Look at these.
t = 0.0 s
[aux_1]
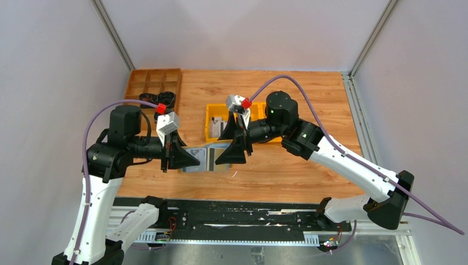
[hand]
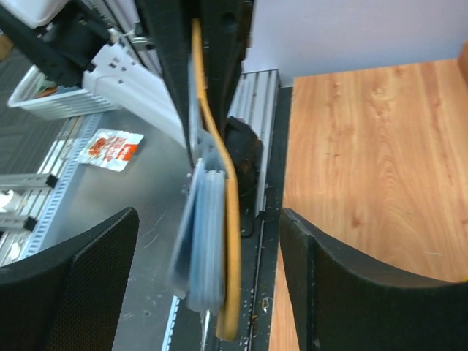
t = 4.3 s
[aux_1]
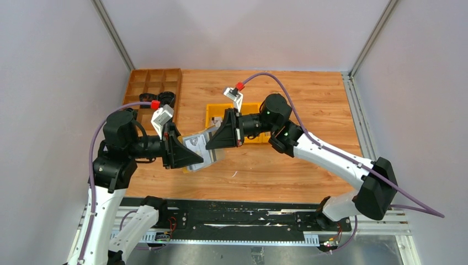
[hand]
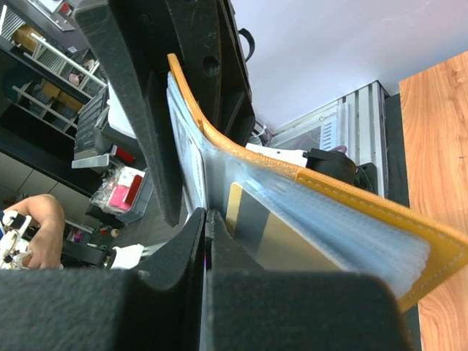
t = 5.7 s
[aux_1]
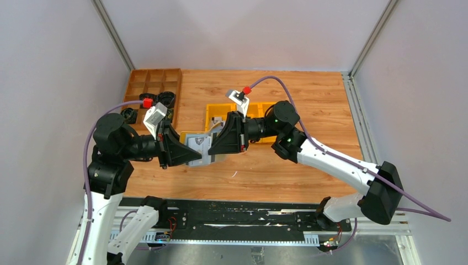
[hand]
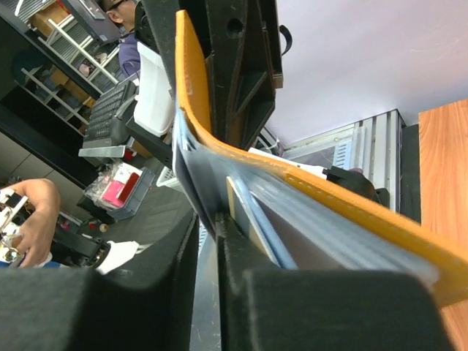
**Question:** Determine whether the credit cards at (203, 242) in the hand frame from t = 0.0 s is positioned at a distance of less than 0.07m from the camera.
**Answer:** No.

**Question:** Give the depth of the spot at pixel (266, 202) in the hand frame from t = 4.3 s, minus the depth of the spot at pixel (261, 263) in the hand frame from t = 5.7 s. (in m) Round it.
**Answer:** 0.03m.

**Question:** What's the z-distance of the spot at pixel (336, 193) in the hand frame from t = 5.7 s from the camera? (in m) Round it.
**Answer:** 0.08m.

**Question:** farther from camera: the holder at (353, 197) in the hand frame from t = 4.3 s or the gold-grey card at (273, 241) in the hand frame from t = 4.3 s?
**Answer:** The gold-grey card.

